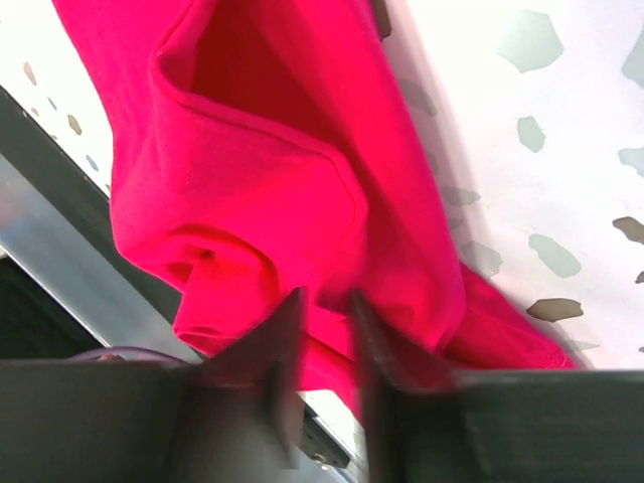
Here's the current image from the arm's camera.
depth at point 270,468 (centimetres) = 6.8
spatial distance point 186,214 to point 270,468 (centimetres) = 11.0
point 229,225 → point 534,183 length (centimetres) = 11.7
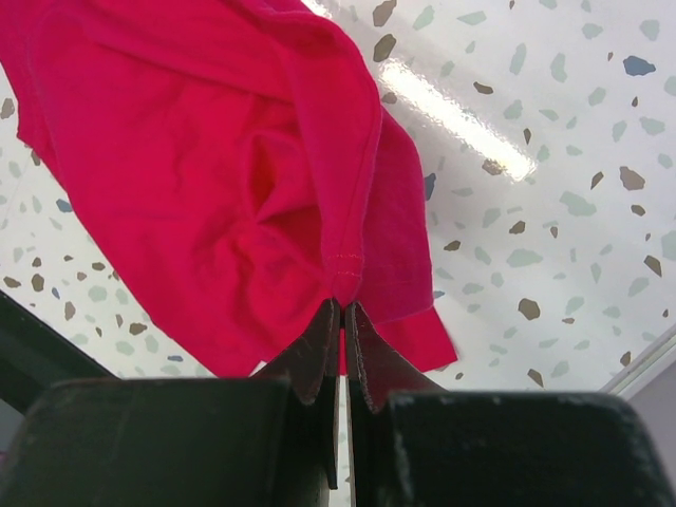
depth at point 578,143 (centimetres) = 28.5
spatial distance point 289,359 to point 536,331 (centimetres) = 28.5
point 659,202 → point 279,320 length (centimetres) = 29.6
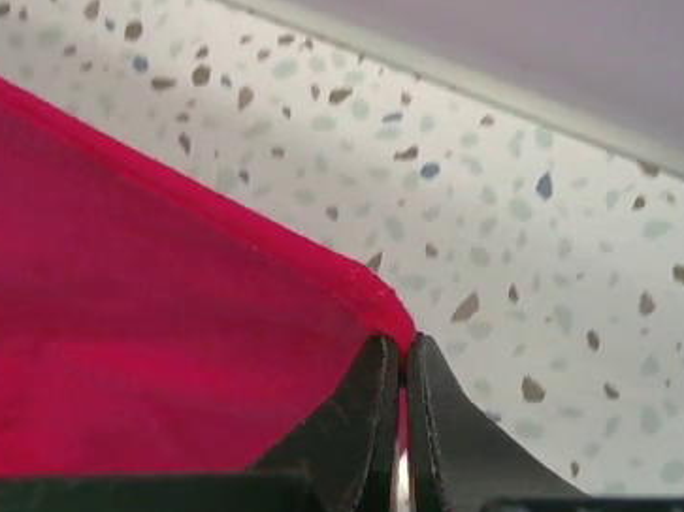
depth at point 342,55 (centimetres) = 60.5
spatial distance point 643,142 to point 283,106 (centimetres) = 28.7
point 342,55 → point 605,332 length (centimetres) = 30.1
